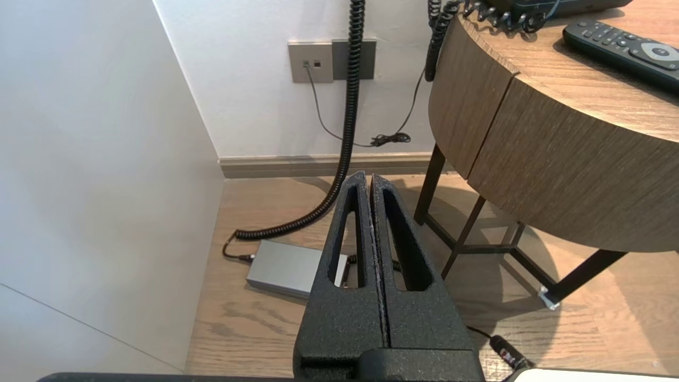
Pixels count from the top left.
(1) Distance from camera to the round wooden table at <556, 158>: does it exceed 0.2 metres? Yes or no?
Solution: yes
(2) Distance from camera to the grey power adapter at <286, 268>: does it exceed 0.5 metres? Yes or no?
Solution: yes
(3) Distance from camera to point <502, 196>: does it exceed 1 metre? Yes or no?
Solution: no
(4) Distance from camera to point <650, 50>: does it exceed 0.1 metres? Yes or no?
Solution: yes
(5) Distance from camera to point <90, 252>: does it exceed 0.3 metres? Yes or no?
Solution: yes
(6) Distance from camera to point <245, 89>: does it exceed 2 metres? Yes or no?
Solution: no
